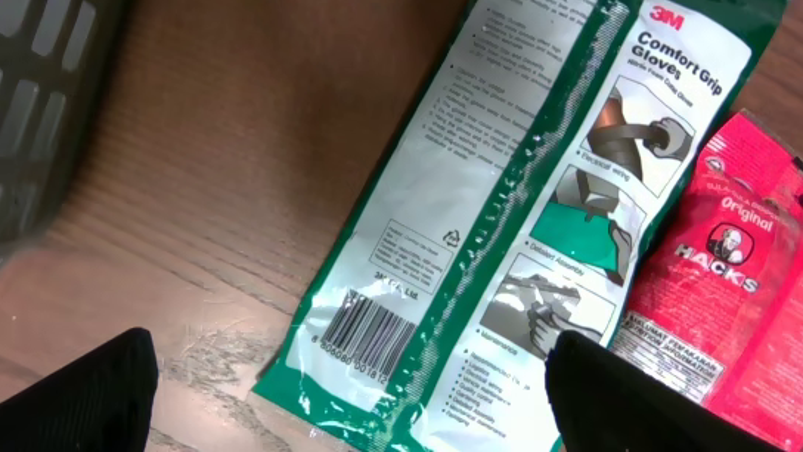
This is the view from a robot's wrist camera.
[INFO] the red snack bag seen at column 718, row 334 lateral displacement from the fingertips (centimetres; positive means right): 16.4
[INFO] Tool tip up/down in camera frame to the green glove package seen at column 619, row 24: up
[INFO] the green glove package sideways distance from gripper (centimetres; count right as positive): 13.0
